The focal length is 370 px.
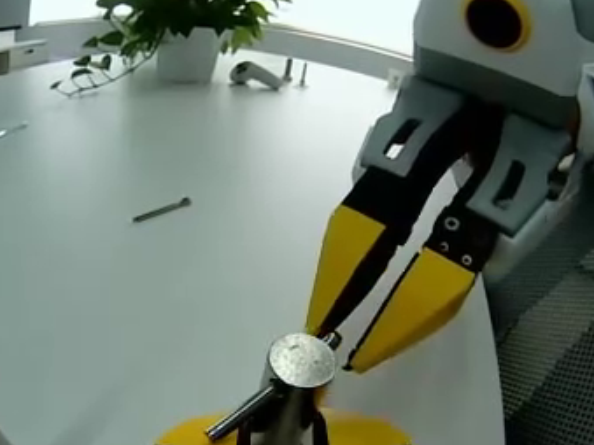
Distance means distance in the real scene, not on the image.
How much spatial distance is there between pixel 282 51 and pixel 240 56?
997 millimetres

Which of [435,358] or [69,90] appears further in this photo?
[69,90]

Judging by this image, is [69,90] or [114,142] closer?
[114,142]

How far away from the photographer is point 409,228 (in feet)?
0.458

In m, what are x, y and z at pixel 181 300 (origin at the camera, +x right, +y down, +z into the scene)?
(-0.063, 0.042, 0.194)

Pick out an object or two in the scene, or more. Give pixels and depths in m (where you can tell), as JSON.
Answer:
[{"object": "short metal pin", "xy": [244, 416]}, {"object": "loose cotter pin", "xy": [160, 211], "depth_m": 0.266}]

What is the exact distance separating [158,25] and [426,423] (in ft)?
2.513

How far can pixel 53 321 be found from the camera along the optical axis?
0.157m

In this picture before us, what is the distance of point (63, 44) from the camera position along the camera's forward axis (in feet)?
8.922

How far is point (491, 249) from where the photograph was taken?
11.5cm

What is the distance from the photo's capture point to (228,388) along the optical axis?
152mm

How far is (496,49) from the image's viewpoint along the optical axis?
0.119m

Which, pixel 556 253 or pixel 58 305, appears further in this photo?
pixel 556 253

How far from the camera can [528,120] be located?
135mm

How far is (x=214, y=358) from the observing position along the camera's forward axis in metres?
0.165

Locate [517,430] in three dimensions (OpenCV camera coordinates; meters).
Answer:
(0.151, 0.134, 0.186)

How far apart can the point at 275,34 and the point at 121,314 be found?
241.7cm

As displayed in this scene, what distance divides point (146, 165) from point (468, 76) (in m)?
0.297
